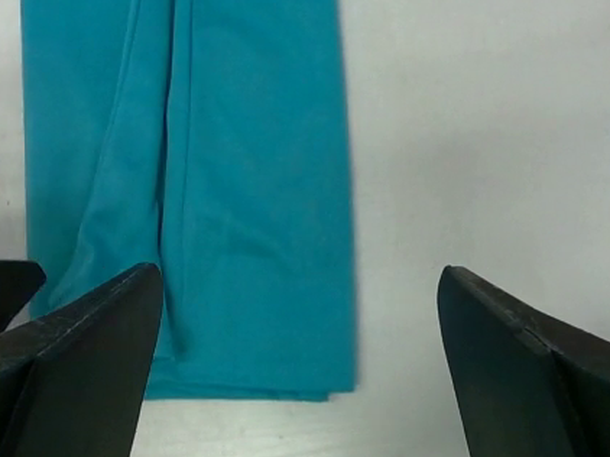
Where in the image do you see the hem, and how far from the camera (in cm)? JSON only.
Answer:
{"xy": [245, 359], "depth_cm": 31.7}

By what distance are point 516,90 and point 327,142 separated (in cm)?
11.6

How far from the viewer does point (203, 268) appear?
32.7 cm

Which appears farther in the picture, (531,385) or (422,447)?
(422,447)

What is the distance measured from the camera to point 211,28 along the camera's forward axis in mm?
350

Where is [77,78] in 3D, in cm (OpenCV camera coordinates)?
(-14.4, -9.5, 35.3)

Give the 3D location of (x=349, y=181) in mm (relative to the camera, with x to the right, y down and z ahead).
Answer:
(26, -27, 330)

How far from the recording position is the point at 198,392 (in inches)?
12.53

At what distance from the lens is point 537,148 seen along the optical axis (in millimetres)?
324

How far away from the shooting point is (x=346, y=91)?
1.118 ft

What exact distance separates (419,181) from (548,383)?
10.04 inches

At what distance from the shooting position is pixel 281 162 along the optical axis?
332mm

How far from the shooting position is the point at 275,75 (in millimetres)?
341

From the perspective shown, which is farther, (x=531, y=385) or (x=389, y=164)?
(x=389, y=164)

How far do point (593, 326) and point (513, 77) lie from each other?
0.147m

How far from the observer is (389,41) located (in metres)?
0.343

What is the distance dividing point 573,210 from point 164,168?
0.237 metres
